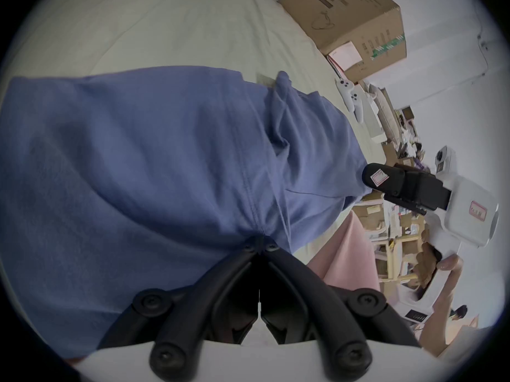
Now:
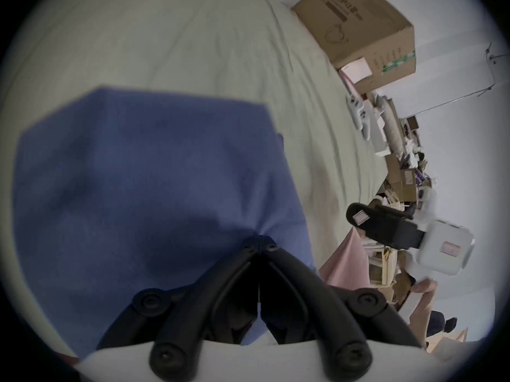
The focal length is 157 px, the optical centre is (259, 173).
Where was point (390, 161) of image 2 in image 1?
[387, 149]
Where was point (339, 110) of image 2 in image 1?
[327, 88]
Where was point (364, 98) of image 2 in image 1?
[355, 83]
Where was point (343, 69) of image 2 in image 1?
[331, 55]
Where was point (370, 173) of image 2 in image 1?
[367, 156]
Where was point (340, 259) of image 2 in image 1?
[340, 248]
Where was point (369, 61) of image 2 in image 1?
[357, 46]
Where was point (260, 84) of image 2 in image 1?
[228, 48]
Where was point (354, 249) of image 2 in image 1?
[355, 235]
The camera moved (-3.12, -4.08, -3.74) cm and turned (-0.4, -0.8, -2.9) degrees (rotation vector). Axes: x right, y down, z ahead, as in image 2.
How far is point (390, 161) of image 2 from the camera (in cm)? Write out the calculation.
Match in image 1: (387, 149)
Lens distortion: too large to triangulate
Depth ≈ 111.5 cm
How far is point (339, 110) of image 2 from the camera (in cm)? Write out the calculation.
Match in image 1: (327, 88)
Lens distortion: too large to triangulate
Depth ≈ 38.4 cm
